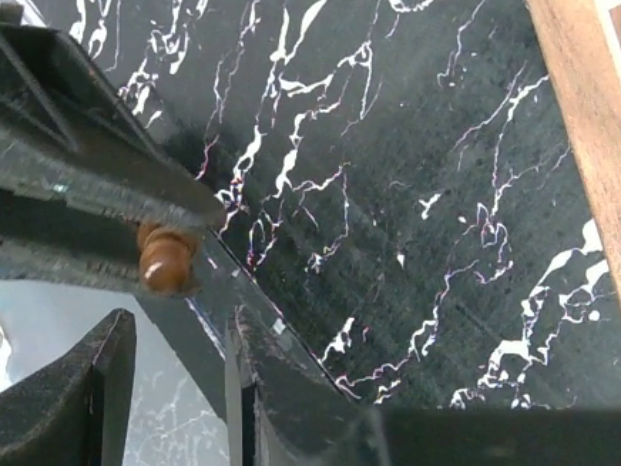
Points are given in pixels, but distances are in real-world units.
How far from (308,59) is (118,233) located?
24.5cm

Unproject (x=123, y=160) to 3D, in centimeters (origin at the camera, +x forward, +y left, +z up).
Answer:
(14.8, 4.6, 1.8)

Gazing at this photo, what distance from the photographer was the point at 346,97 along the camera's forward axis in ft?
1.176

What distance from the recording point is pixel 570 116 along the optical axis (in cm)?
25.7

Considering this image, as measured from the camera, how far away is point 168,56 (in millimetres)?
467

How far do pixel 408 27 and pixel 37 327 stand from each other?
1.985 feet

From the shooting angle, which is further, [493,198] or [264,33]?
[264,33]

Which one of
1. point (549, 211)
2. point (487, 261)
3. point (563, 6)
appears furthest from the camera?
point (487, 261)

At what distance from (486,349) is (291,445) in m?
0.275

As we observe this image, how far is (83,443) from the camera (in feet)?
0.309

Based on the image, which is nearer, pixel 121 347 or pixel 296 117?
pixel 121 347

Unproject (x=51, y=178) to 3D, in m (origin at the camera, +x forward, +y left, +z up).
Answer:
(0.131, 0.058, 0.012)

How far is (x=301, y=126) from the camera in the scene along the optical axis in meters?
0.385

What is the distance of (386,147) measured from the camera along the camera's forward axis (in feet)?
1.134

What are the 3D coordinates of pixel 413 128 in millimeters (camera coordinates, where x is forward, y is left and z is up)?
(333, -51, 53)

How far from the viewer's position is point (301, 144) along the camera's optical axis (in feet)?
1.269

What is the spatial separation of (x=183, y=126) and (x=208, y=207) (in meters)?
0.334

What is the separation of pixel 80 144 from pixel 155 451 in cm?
48.4

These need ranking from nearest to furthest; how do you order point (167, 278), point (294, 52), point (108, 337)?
point (108, 337) < point (167, 278) < point (294, 52)

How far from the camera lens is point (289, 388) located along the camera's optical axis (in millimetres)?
92

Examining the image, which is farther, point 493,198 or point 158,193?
point 493,198

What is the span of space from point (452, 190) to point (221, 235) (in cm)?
18.9

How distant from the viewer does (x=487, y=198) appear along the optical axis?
1.021 feet
